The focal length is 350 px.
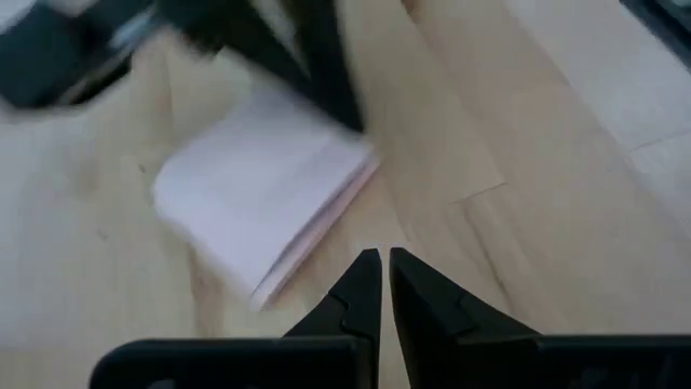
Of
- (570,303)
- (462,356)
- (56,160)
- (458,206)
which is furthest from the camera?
(56,160)

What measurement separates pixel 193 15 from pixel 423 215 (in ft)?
0.352

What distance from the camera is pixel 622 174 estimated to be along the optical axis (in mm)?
130

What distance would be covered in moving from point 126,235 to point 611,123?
21.5 centimetres

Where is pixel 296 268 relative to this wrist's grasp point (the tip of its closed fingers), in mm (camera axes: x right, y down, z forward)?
(-31, 9, 30)

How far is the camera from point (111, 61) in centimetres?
12.8

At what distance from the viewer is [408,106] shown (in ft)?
0.523

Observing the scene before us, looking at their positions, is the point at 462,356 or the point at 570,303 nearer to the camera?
the point at 462,356

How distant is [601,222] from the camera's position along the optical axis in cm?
12.5

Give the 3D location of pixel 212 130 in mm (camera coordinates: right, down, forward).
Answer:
(-68, -34, 173)

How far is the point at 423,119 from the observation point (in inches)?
6.10

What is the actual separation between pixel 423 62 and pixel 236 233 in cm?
11.7

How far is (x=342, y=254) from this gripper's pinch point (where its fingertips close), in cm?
3.1

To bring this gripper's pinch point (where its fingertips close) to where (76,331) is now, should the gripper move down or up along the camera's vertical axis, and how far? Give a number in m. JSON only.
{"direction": "down", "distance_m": 0.038}

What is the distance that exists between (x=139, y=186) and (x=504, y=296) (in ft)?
0.557

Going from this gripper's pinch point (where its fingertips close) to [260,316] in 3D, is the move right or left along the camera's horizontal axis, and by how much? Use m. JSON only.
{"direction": "left", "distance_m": 0.044}

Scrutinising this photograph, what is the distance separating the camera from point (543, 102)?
5.81 inches

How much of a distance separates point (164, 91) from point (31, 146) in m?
0.083

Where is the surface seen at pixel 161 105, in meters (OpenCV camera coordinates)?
(-0.102, -0.051, 0.190)

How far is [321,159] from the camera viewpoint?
155 mm

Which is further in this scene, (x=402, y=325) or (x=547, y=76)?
(x=547, y=76)

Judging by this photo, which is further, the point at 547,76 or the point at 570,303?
the point at 547,76

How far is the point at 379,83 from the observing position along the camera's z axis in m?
0.167

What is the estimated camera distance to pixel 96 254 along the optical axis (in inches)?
6.31

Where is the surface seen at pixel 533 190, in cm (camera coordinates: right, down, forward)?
(7.1, -0.3, 13.4)

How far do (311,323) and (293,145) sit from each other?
4.35 inches

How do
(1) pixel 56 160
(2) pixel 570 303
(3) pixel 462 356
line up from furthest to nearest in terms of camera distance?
(1) pixel 56 160, (2) pixel 570 303, (3) pixel 462 356
